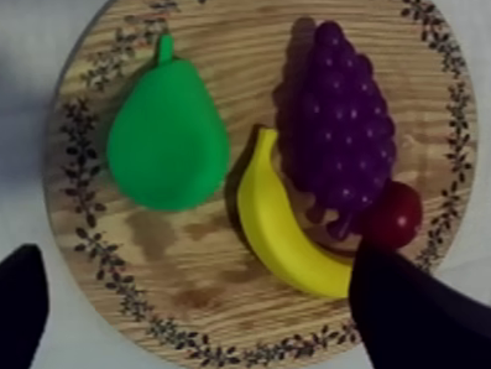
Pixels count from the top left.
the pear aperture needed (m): 0.07
